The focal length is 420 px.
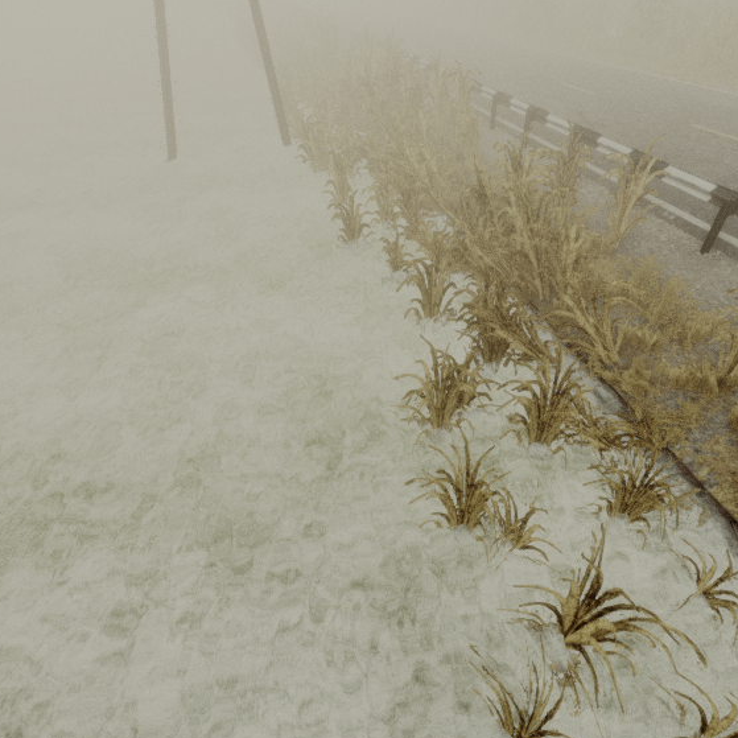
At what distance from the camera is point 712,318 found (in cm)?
556

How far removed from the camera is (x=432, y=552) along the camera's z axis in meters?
4.68

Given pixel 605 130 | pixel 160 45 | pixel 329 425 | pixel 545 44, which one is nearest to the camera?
pixel 329 425

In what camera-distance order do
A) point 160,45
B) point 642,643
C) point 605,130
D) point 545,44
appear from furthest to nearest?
point 545,44, point 160,45, point 605,130, point 642,643

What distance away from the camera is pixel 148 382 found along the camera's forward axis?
7156mm

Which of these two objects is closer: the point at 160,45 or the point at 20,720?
the point at 20,720

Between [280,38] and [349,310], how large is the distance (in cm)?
2427

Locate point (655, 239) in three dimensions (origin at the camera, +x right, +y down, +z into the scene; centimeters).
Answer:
(514, -232, 740)

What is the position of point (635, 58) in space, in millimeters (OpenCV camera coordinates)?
(11578, -13459, 17878)

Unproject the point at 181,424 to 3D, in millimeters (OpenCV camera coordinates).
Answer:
(-2796, 828, 6411)

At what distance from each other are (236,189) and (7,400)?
8530mm

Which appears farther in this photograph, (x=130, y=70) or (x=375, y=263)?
(x=130, y=70)

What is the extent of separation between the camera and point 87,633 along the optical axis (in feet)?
14.7

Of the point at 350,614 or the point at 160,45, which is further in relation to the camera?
the point at 160,45

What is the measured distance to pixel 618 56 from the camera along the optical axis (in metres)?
18.8

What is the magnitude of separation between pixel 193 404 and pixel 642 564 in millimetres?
6231

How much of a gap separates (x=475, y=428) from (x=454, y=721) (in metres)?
3.19

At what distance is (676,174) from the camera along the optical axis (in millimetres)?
7295

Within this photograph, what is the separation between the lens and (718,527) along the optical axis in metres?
4.08

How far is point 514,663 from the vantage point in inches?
153

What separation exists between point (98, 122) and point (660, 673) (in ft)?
91.2

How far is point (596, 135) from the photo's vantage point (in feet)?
29.5
